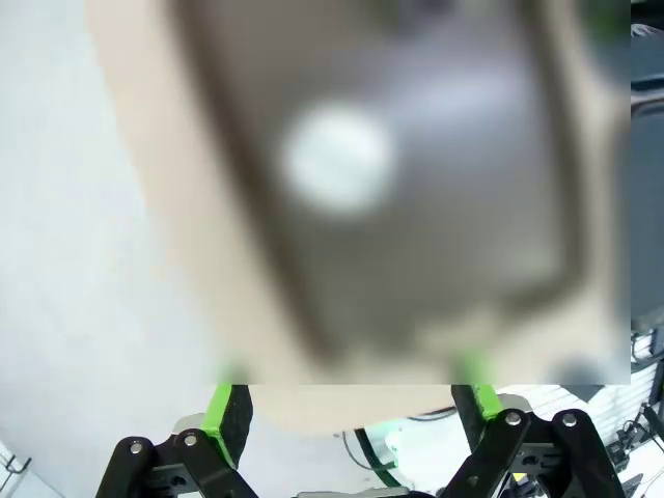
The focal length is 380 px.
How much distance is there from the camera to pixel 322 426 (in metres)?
0.415

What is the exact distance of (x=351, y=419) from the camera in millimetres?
406

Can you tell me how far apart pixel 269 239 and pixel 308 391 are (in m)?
0.180

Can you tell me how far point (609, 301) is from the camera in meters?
0.335

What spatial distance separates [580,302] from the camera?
336 mm

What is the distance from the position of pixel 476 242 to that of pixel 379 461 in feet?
1.465

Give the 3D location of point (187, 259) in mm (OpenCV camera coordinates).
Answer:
(-134, 5, 333)

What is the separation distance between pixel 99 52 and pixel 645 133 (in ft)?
1.720

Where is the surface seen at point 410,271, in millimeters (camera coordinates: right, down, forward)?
(70, 15, 327)

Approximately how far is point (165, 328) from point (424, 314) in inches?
11.52

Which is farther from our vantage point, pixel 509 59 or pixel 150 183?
pixel 150 183

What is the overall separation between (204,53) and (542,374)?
0.471m

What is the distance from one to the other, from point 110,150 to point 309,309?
248 millimetres

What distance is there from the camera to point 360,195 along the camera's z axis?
0.304 m

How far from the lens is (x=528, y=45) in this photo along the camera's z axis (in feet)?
0.812

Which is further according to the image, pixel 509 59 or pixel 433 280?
pixel 433 280

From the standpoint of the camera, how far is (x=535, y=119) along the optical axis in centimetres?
27.2

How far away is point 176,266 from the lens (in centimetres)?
33.7

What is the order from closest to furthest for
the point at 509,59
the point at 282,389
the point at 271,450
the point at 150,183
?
the point at 509,59 → the point at 150,183 → the point at 282,389 → the point at 271,450

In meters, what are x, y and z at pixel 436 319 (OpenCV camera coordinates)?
(0.100, 0.062, 0.345)

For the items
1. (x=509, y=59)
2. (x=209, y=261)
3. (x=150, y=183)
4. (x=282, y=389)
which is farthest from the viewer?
(x=282, y=389)

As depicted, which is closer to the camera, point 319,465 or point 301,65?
point 301,65

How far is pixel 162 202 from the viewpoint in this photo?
31.3cm
